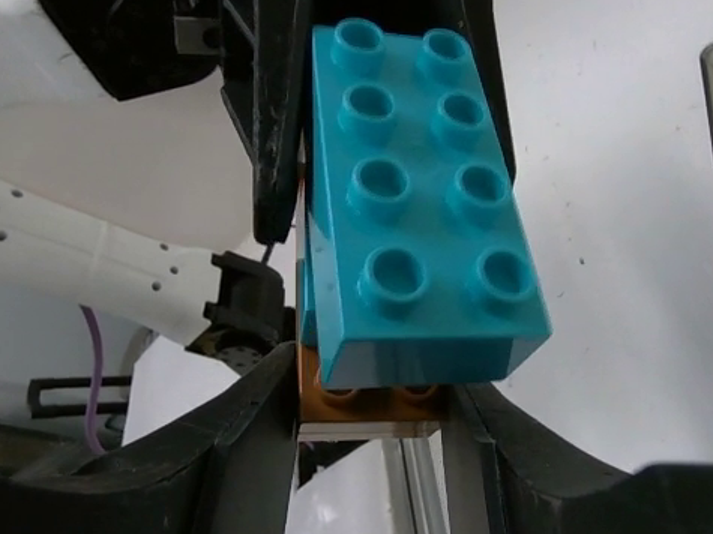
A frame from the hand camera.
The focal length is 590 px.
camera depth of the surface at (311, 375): 120 mm
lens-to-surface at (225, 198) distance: 791 mm
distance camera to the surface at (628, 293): 346 mm
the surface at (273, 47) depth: 105 mm
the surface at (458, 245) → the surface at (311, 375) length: 51 mm
